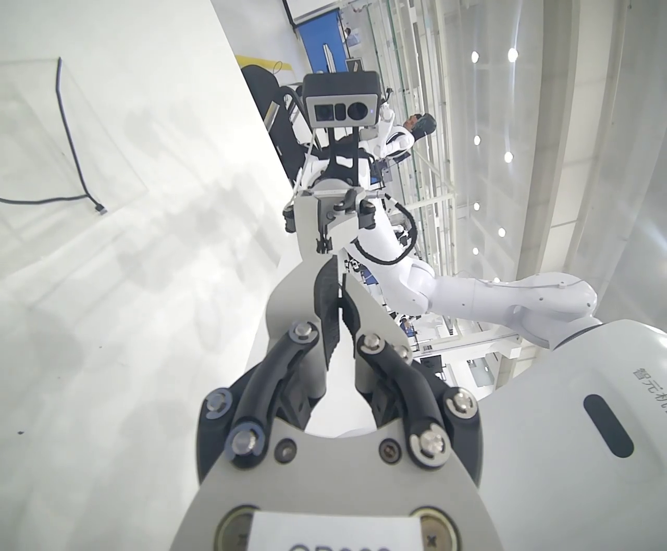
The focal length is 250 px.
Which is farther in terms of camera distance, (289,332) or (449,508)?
(289,332)

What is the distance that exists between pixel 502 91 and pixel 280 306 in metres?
5.420

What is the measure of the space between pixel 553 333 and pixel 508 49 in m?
4.995

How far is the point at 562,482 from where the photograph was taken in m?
0.249

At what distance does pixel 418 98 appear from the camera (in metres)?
4.925

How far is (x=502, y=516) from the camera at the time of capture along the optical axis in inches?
10.81

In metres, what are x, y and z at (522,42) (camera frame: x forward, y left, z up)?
(3.104, -2.537, 3.249)

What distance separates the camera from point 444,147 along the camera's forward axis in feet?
16.988

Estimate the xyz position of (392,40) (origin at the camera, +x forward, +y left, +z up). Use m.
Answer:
(4.494, -1.001, 4.472)

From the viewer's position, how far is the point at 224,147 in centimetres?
37.3

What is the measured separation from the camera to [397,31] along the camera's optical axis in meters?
4.369

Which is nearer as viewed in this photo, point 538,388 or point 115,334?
point 115,334

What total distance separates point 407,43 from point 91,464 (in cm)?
637.5

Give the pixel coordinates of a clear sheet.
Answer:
[37,130]

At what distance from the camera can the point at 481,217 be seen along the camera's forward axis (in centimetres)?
536.5

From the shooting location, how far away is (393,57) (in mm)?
4635

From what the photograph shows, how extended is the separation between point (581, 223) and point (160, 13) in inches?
197.48

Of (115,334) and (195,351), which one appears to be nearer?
(115,334)
